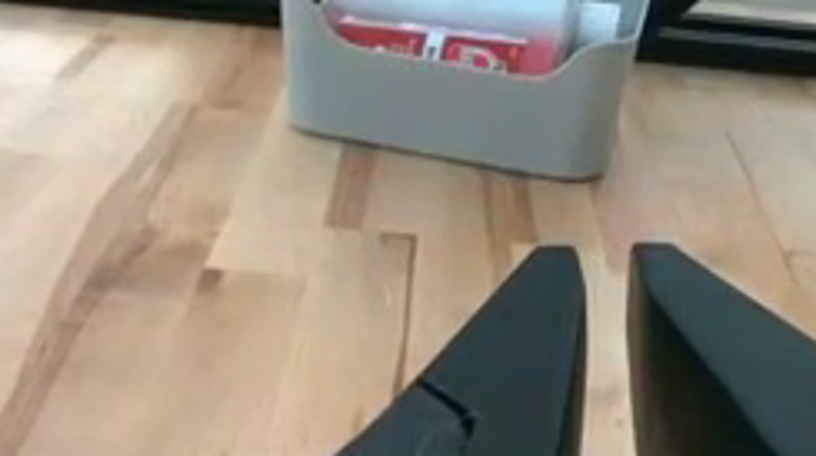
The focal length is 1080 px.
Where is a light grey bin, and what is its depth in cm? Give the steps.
Position in the image: (511, 121)
Opposite edges: (283, 31), (622, 82)
Size in the image = sqrt((622 - 283)**2 + (82 - 31)**2) = 343 px
Real size ~ 18.4 cm
Depth = focal length * real size / size in the image = 1080 * 18.4 / 343 = 57.9 cm
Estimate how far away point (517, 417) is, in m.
0.069
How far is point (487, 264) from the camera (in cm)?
48.3
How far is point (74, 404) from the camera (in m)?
0.365
